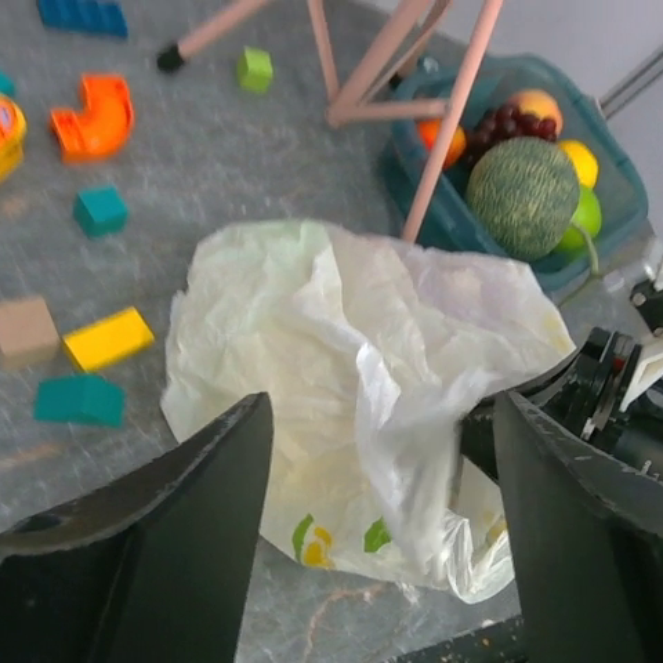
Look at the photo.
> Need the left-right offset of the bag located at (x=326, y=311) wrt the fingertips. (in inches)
Left by 1.4 inches.
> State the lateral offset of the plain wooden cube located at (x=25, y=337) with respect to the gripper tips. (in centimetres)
Left by 20.7 centimetres.
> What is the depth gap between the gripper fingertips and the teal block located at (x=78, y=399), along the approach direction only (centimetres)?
11.5 centimetres.
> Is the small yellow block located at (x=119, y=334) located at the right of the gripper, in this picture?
No.
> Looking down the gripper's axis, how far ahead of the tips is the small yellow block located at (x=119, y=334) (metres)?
0.167 metres.
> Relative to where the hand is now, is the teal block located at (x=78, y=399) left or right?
Left.
